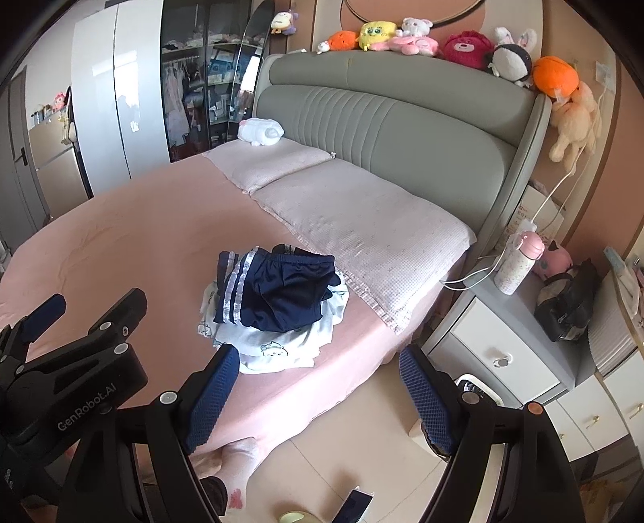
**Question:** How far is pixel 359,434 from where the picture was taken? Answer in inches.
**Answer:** Approximately 28.2 inches.

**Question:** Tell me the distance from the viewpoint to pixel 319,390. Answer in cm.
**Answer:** Approximately 52.1 centimetres.

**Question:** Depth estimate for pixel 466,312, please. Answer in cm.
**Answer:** Approximately 61.7 centimetres.

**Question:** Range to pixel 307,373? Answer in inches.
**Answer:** Approximately 17.6 inches.

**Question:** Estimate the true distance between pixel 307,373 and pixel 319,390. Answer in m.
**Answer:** Approximately 0.107 metres.

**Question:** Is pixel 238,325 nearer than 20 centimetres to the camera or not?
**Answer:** No.

